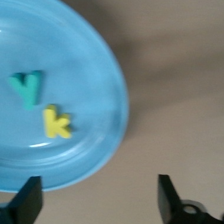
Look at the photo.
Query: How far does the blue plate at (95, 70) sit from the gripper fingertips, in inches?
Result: 3.3
